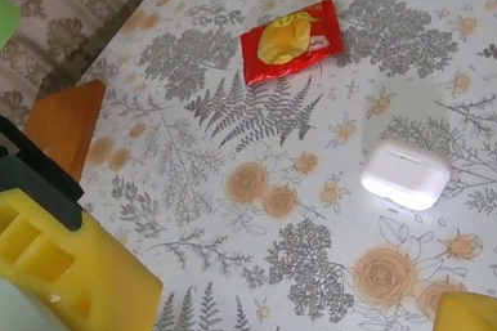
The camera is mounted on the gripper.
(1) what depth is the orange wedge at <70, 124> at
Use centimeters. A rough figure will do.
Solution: 63 cm.
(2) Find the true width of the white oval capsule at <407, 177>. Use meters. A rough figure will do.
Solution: 0.06 m.
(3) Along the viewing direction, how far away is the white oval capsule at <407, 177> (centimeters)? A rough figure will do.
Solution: 35 cm.
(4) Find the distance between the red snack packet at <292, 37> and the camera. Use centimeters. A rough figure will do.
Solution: 49 cm.
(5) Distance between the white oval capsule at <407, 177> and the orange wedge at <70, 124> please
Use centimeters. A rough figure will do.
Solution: 42 cm.
